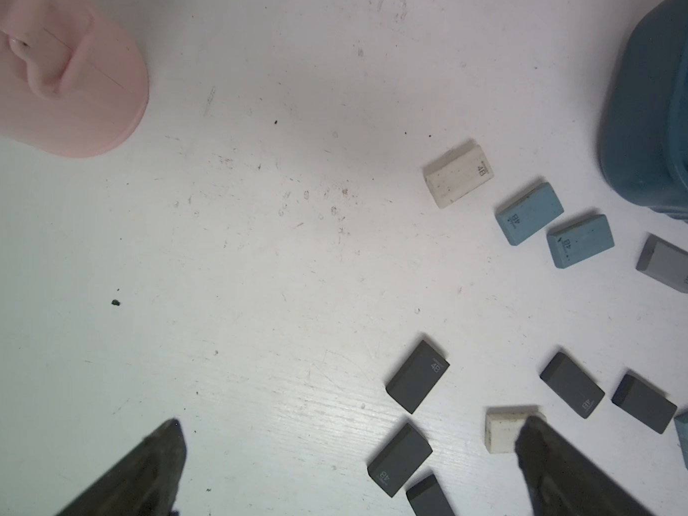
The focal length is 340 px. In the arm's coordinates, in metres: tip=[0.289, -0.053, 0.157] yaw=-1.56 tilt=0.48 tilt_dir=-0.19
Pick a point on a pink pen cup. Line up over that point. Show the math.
Pink pen cup: at (34, 79)
Spot straight below the gripper: (333, 319)
Gap right in the picture ~ -0.129 m
Gap up in the picture ~ 0.117 m
Picture right, in the arm's axes = (cos(yaw), sin(yaw)) = (cos(-1.56), sin(-1.56)) = (0.011, -1.000)
Picture up, in the arm's axes = (-sin(yaw), cos(yaw)) = (1.000, 0.011)
Move = gap right * picture right + gap up * picture up = -0.129 * (0.011, -1.000) + 0.117 * (1.000, 0.011) = (0.116, 0.130) m
Target = tip + move = (0.289, -0.053) + (0.116, 0.130) = (0.405, 0.077) m
Length of the move = sqrt(0.116**2 + 0.130**2) = 0.174 m
Lined up already (within 0.02 m)? 0.174 >= 0.02, so no
